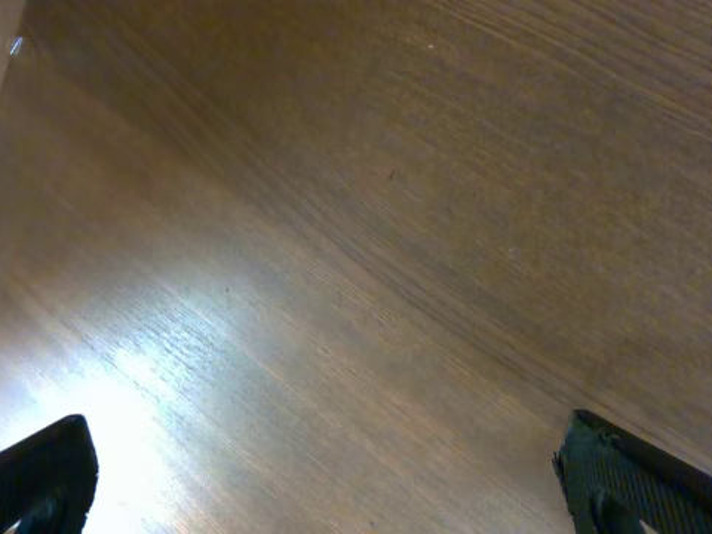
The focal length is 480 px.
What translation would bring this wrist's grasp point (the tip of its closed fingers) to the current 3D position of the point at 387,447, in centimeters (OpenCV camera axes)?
(2.8, 9.2, 24.2)

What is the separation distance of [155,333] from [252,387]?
10.1cm

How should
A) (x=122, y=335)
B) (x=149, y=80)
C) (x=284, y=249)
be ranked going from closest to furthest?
(x=284, y=249) → (x=149, y=80) → (x=122, y=335)

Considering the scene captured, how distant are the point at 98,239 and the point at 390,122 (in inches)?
10.78

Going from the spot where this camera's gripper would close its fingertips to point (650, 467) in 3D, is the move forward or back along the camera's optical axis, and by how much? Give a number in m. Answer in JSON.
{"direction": "back", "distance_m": 0.021}

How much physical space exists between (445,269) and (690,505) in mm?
247

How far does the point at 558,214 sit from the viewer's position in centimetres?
28.4

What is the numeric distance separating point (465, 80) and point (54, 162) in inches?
14.11

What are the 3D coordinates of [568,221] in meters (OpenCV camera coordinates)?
(0.122, -0.026, 0.283)

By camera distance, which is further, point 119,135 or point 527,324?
point 119,135

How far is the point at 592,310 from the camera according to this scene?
28.4 cm

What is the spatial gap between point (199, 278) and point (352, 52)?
0.201 m

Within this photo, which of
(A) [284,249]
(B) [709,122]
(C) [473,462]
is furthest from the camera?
(A) [284,249]

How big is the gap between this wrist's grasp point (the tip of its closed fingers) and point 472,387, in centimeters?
23.5

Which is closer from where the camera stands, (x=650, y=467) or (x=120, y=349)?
(x=650, y=467)

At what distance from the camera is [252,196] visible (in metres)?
0.351

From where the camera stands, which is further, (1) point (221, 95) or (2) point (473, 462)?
(1) point (221, 95)

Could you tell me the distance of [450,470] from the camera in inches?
12.73

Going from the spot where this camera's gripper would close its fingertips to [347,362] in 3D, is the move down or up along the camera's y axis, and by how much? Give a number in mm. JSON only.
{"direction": "down", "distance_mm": 34}

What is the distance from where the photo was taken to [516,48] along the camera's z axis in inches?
11.11

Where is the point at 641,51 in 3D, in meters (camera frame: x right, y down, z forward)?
(0.152, -0.115, 0.262)

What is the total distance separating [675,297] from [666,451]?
88 millimetres

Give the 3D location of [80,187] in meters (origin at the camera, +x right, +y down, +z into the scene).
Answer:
(-0.241, -0.069, 0.408)

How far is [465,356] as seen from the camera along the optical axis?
312mm

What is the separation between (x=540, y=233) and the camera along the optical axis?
288 mm

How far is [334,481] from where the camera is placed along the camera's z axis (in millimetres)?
355

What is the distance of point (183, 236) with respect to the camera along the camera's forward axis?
37.7 cm
